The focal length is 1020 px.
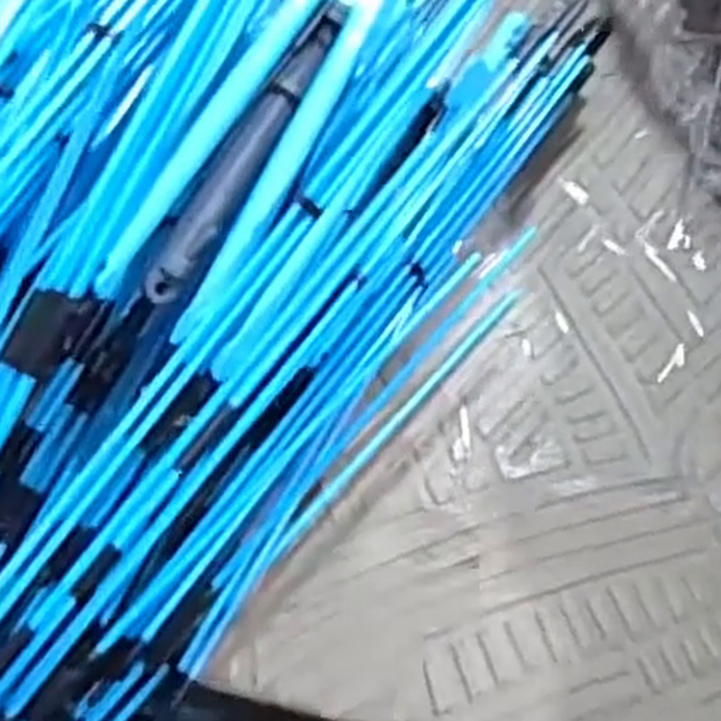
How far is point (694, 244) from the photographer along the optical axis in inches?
13.93

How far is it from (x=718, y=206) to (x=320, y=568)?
0.613 feet

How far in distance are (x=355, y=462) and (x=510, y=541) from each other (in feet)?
0.171

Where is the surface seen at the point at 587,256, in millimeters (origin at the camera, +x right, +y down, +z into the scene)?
(79, -37, 352)

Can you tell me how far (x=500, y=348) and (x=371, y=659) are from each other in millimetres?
105

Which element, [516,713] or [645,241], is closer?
[516,713]

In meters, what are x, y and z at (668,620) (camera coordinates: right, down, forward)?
(0.089, 0.074, 0.306)

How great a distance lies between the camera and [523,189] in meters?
0.363

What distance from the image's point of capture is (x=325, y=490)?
318mm

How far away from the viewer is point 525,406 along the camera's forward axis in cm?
33.1

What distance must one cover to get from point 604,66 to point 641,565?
18.8 centimetres

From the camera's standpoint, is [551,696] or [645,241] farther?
[645,241]

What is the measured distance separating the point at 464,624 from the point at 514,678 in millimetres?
20

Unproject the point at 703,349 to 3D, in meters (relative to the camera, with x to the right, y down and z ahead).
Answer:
(0.113, -0.004, 0.339)

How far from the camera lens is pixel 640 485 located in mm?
322

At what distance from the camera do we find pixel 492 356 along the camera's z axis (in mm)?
338

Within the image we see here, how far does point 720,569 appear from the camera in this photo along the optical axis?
313 millimetres

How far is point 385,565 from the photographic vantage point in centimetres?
31.1

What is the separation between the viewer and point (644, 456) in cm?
32.5

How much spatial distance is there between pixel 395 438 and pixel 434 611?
2.09 inches
